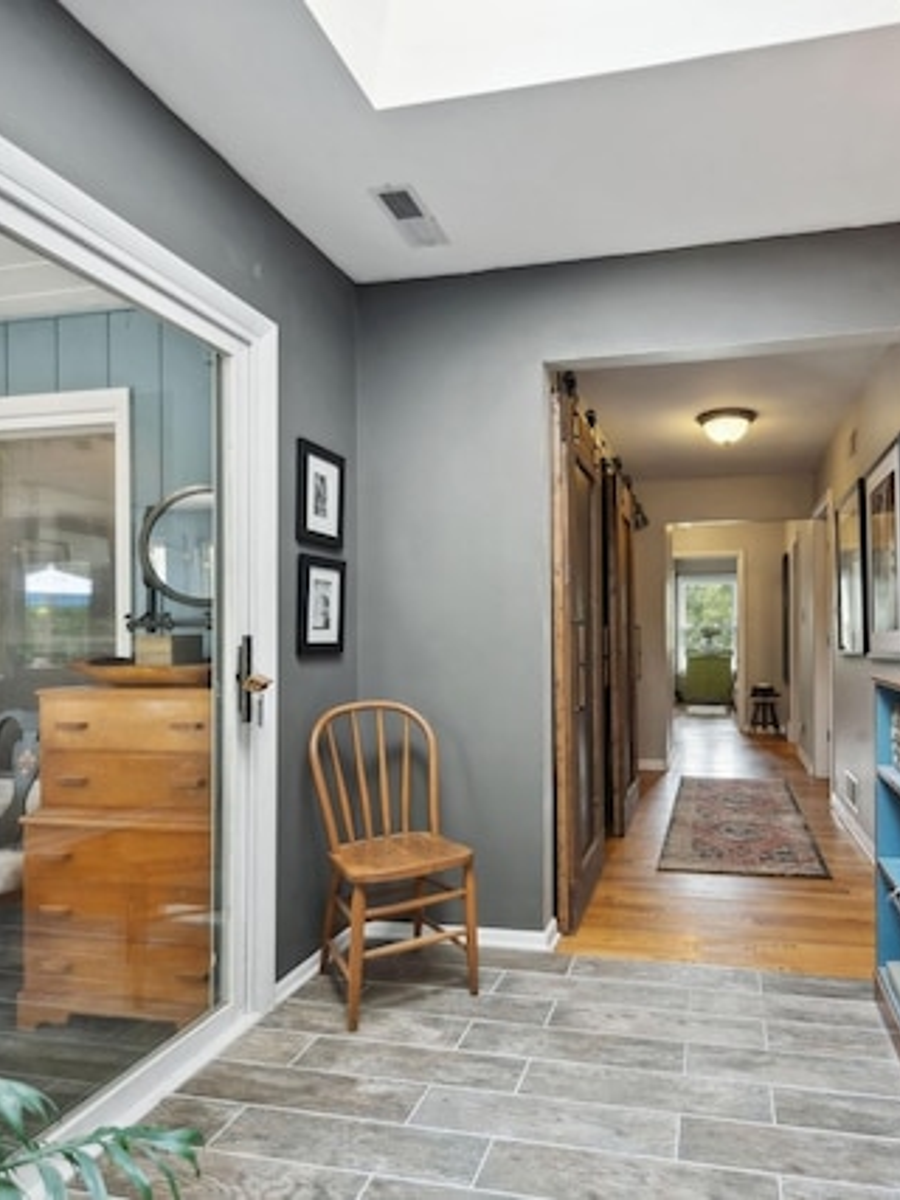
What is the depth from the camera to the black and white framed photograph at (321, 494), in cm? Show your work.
Edge pixels: (321, 445), (320, 547)
Actual size parallel to the image plane: about 35.1 cm
Size in pixels = sqrt((321 - 320)^2 + (547 - 445)^2) = 102 px
Focal length: about 780 px
Distance from the camera = focal length * actual size / size in pixels = 780 * 35.1 / 102 = 268.4 cm
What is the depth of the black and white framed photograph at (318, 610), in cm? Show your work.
Edge pixels: (322, 556), (320, 656)
Actual size parallel to the image plane: about 34.8 cm
Size in pixels = sqrt((322 - 320)^2 + (656 - 556)^2) = 100 px
Distance from the camera = focal length * actual size / size in pixels = 780 * 34.8 / 100 = 271.4 cm
